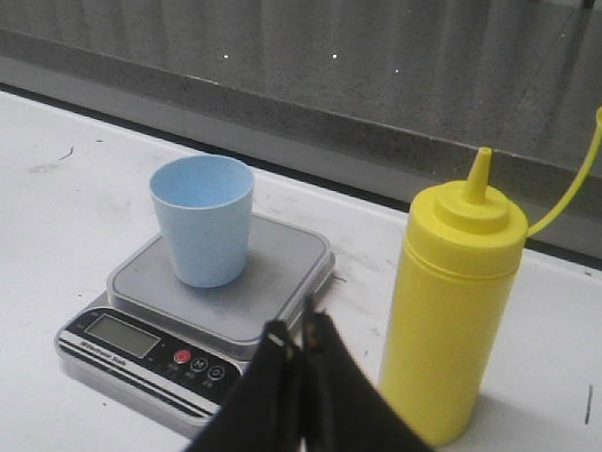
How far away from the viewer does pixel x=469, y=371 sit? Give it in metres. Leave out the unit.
0.340

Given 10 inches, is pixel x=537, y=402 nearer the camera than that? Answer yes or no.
no

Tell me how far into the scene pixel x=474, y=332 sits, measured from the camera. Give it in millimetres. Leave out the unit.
316

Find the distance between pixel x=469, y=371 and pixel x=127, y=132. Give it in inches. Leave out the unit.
21.3

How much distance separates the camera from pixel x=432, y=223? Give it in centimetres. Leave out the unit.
29.5

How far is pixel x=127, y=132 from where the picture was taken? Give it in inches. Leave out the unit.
28.4

